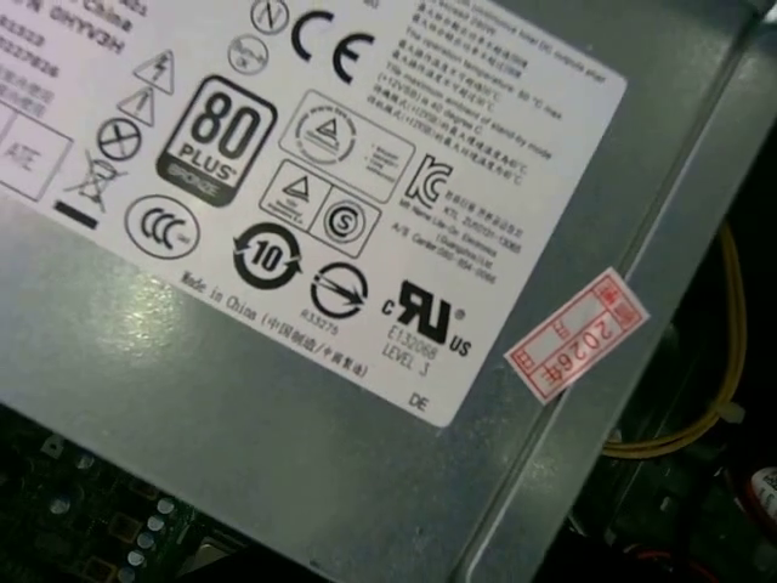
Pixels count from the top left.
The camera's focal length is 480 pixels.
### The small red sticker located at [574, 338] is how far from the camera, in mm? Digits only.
51

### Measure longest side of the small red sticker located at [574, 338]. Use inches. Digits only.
0.6

